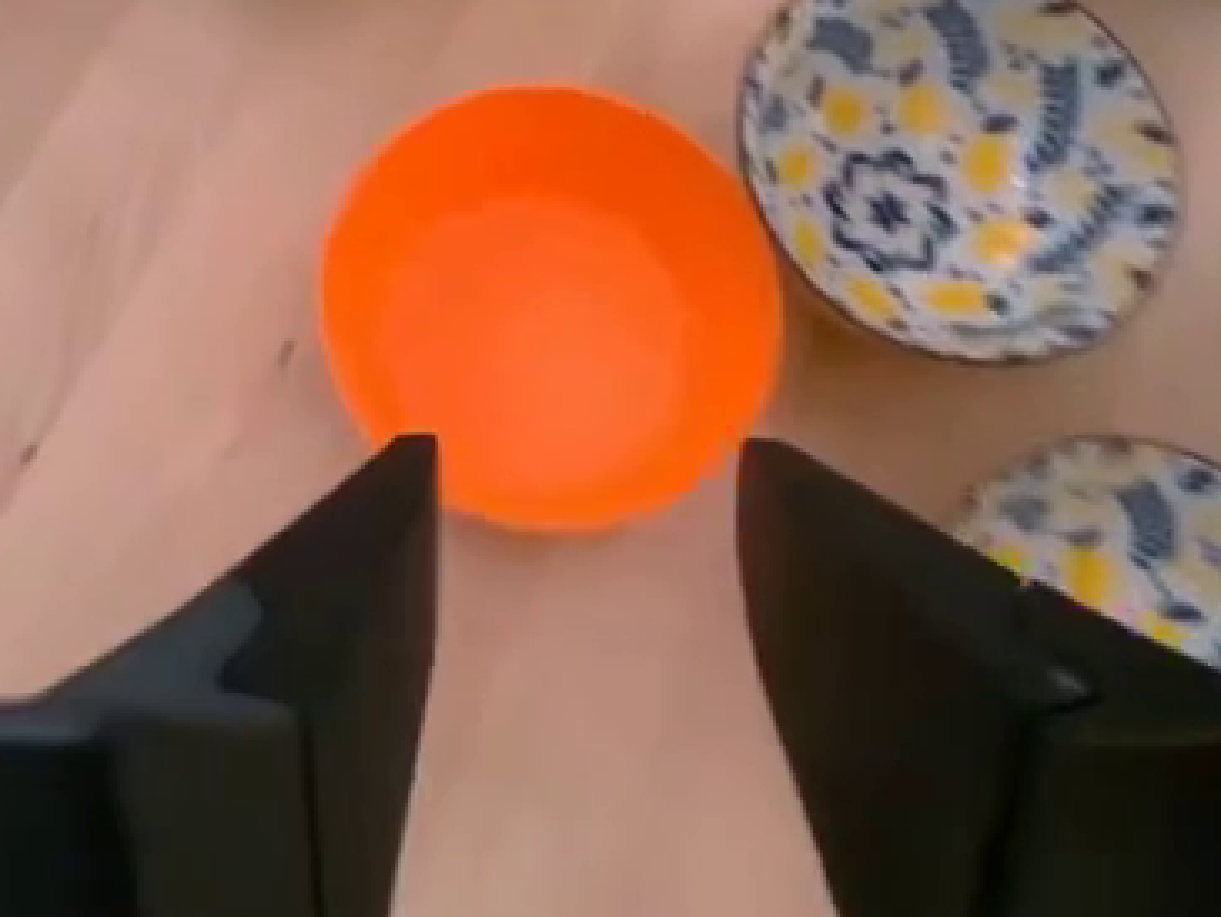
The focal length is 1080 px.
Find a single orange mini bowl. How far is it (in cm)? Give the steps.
Position in the image: (553, 349)
Edge pixels: (319, 307), (777, 307)
Apparent span = 777 - 319 = 458 px
Real span ~ 12.2 cm
Depth = focal length * real span / apparent span = 1080 * 12.2 / 458 = 28.8 cm
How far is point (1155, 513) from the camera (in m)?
0.281
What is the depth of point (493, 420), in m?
0.309
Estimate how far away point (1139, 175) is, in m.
0.300
